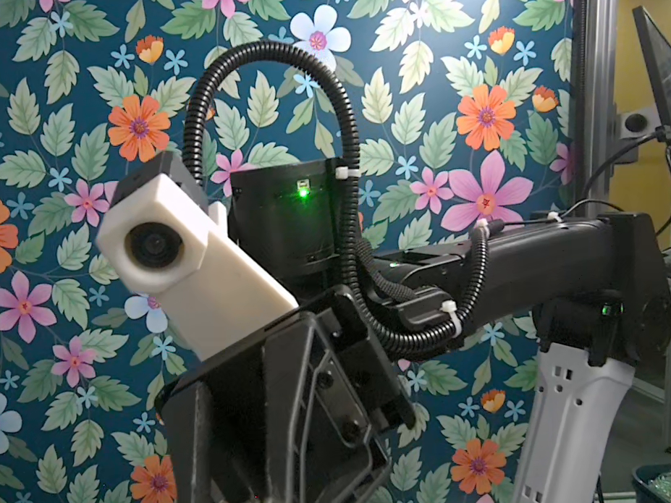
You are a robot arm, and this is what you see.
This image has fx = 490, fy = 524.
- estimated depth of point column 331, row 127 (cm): 71.5
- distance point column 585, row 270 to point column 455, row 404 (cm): 43.2
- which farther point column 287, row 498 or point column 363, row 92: point column 363, row 92
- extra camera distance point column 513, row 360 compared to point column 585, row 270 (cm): 38.8
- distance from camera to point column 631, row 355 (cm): 44.9
